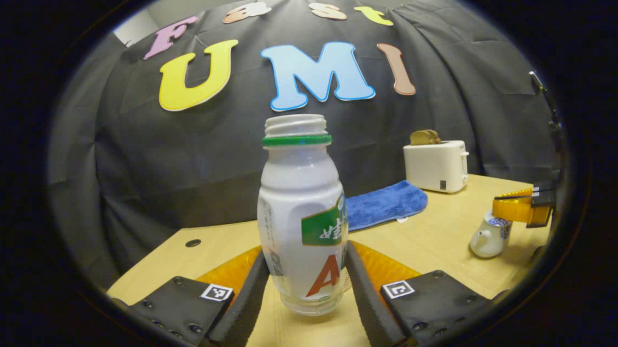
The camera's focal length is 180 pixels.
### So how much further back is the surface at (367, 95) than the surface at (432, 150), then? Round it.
3 inches

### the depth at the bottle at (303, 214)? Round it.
3 inches

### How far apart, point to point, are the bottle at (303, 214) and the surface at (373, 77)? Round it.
27 inches

